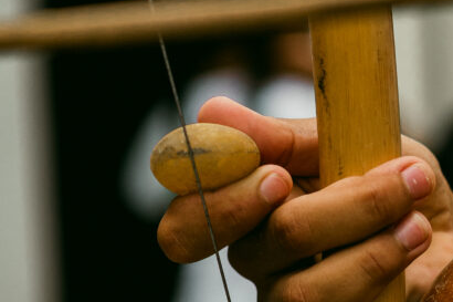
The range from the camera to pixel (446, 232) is 60 centimetres.
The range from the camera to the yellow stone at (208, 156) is 51 centimetres.
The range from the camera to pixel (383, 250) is 51 centimetres.
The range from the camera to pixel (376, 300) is 52 centimetres.
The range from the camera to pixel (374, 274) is 51 centimetres.
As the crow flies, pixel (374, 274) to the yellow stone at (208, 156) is 6 centimetres.
